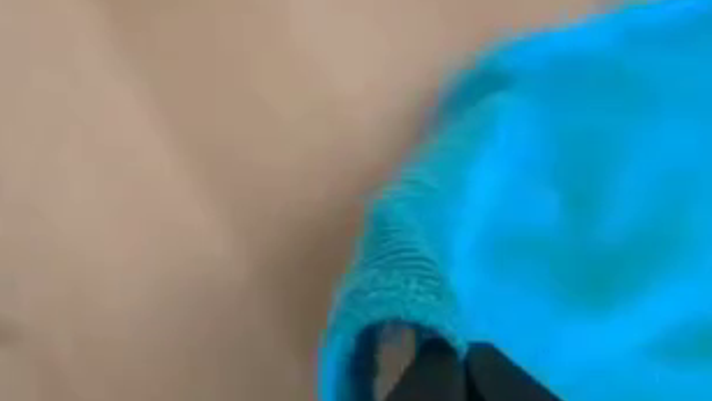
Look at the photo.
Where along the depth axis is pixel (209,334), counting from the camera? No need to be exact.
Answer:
~21 cm
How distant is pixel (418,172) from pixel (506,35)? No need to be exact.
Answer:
~6 cm
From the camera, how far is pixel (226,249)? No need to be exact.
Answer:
~21 cm
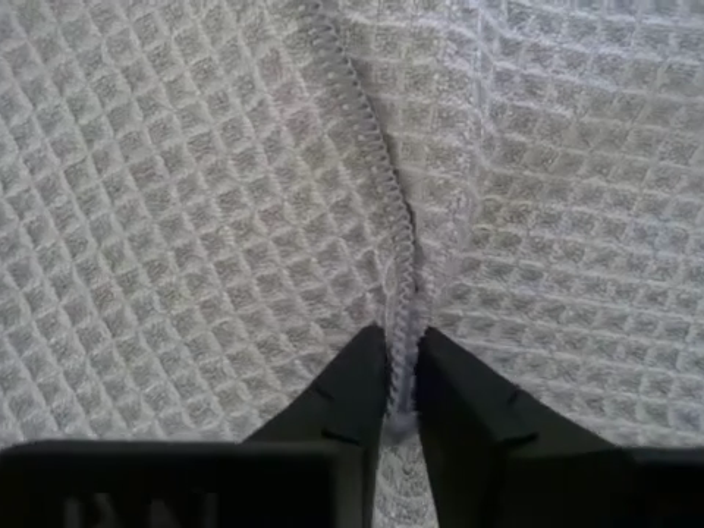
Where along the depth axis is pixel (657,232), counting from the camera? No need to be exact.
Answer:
~11 cm
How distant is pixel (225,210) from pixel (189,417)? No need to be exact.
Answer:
~5 cm
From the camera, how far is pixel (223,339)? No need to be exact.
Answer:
~12 cm
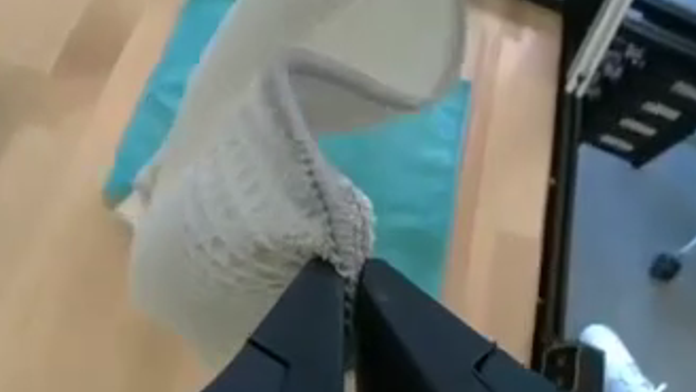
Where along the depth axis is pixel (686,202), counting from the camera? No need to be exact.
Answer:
~182 cm
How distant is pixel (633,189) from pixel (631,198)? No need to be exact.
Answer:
~3 cm
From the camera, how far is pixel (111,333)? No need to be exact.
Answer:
~50 cm
